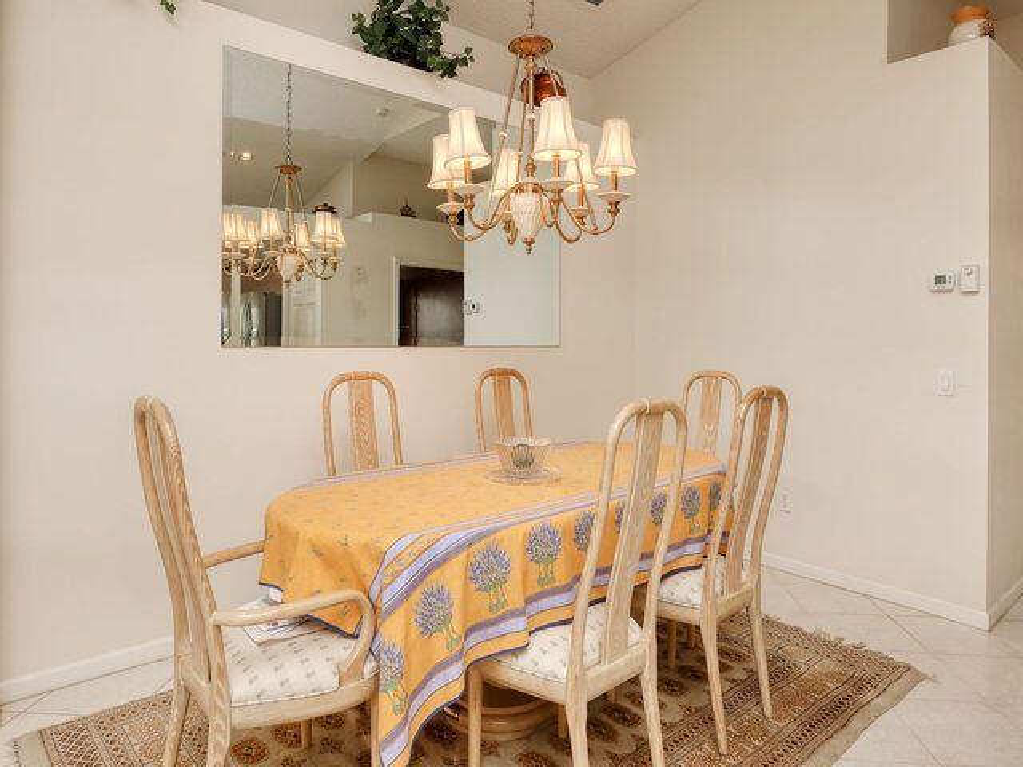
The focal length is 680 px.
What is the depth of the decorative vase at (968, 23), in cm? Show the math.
Edge pixels: (949, 33), (994, 33)
Actual size ≈ 20.5 cm
Apparent size = 994 - 949 = 45 px
Depth = focal length × actual size / apparent size = 680 × 20.5 / 45 = 309.8 cm
